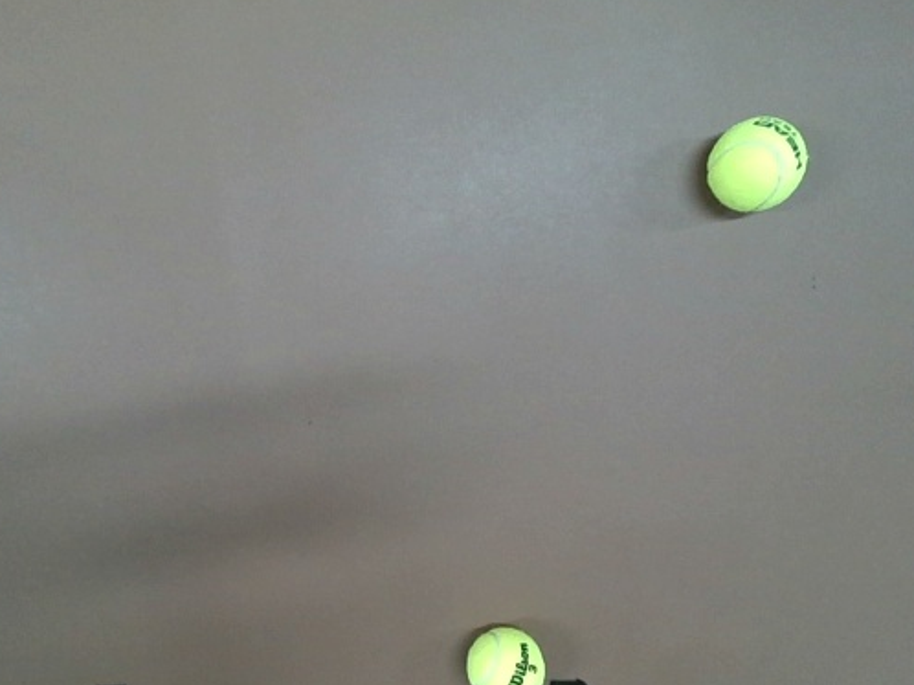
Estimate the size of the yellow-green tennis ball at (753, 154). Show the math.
True size ≈ 6.5 cm
Edge pixels: (742, 121), (770, 206)
Apparent size = √((770 - 742)² + (206 - 121)²) = 89 px
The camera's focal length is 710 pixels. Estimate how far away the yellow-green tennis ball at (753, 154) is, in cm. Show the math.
Depth = focal length × true size / apparent size = 710 × 6.5 / 89 = 51.9 cm
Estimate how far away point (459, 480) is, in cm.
62.7
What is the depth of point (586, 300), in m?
0.589
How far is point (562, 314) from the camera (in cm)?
59.3
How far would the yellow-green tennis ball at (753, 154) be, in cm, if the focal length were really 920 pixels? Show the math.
Depth = focal length × true size / apparent size = 920 × 6.5 / 89 = 67.2 cm
